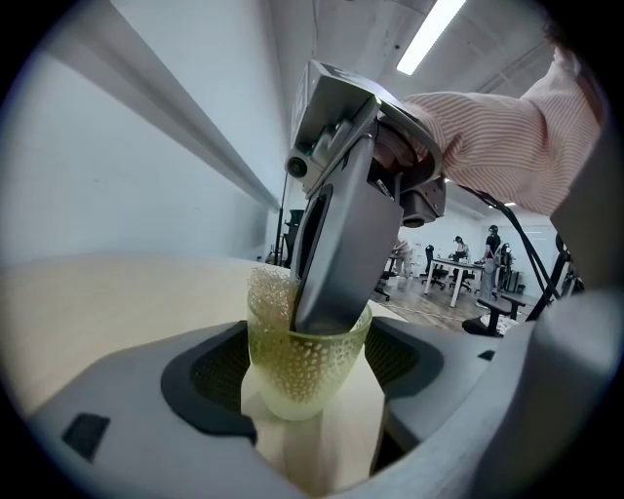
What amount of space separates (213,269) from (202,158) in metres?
0.858

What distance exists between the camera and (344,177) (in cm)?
8.0

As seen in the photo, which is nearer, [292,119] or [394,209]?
[394,209]

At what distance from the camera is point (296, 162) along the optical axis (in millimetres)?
121

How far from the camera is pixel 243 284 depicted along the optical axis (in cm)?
33.8

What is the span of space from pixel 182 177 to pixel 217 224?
1.731ft

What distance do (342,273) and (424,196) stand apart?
0.109 metres

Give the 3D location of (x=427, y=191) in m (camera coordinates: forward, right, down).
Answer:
(0.105, 0.105, -0.051)

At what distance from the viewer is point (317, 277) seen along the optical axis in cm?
7.2

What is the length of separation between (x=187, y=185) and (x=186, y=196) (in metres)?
0.065

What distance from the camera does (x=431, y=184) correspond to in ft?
0.346

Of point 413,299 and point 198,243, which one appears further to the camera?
point 413,299

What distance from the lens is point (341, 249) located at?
2.69 inches

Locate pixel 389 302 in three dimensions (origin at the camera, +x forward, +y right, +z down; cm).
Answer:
(213.6, 130.8, 87.5)

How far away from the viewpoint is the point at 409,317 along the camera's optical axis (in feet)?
5.632

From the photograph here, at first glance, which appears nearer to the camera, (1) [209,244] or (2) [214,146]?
(2) [214,146]

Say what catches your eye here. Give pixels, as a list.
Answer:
- pink striped sleeve [507, 137]

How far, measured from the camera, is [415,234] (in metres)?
3.780
